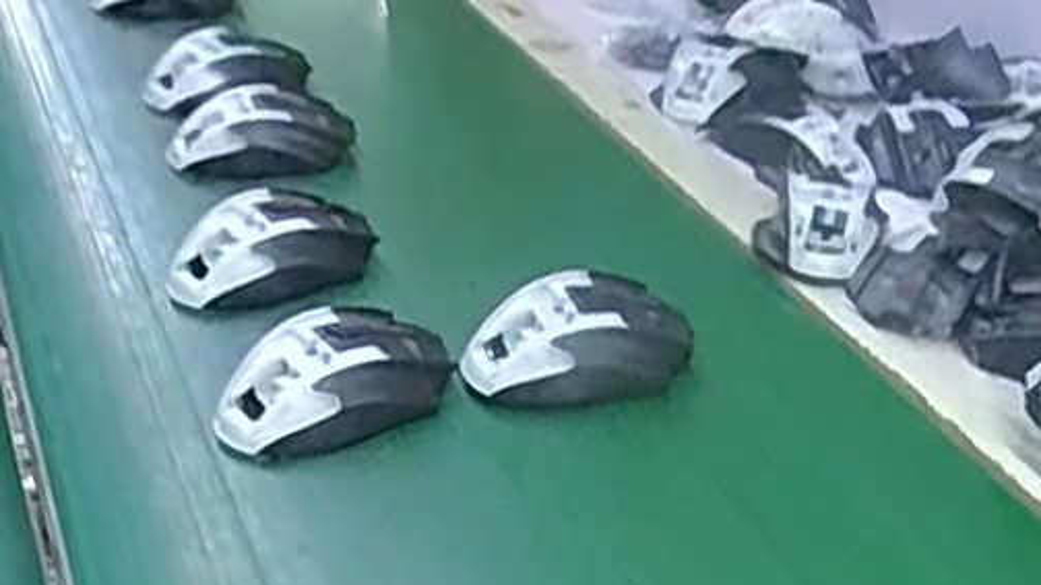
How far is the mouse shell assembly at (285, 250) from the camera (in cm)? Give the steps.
Edge pixels: (165, 288), (371, 226)
Actual size ~ 12.0 cm
Apparent size = sqrt((371 - 165)**2 + (288 - 226)**2) = 215 px
Focal length ~ 1290 px
Distance from the camera = focal length * actual size / apparent size = 1290 * 12.0 / 215 = 72.0 cm
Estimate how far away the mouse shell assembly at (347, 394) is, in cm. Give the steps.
Edge pixels: (213, 431), (444, 344)
Actual size ~ 11.9 cm
Apparent size = sqrt((444 - 213)**2 + (431 - 344)**2) = 247 px
Distance from the camera = focal length * actual size / apparent size = 1290 * 11.9 / 247 = 62.1 cm
